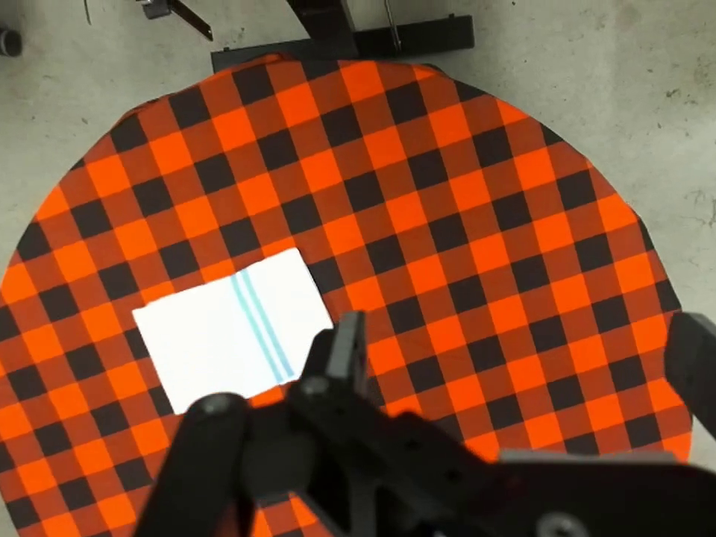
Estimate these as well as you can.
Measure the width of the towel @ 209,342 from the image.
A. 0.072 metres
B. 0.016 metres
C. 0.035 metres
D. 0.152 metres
D. 0.152 metres

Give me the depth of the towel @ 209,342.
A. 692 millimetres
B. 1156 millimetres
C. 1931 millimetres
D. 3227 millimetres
A. 692 millimetres

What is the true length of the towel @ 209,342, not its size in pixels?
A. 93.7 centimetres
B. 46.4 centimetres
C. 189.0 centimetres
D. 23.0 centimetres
D. 23.0 centimetres

